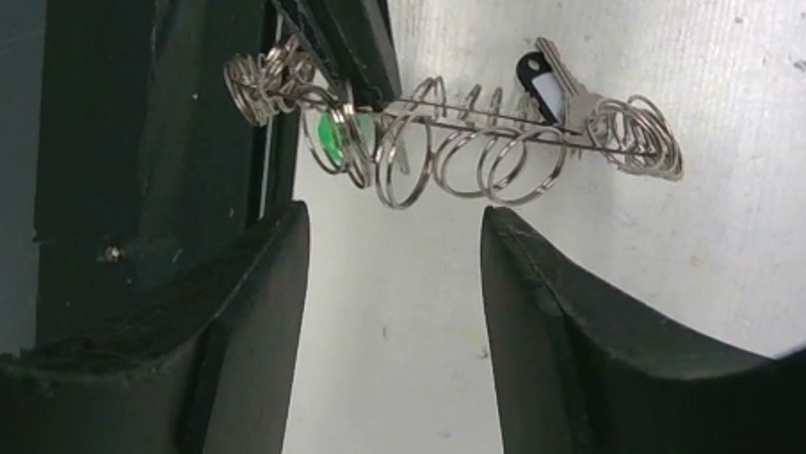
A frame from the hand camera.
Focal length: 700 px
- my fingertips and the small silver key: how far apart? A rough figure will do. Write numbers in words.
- nineteen centimetres
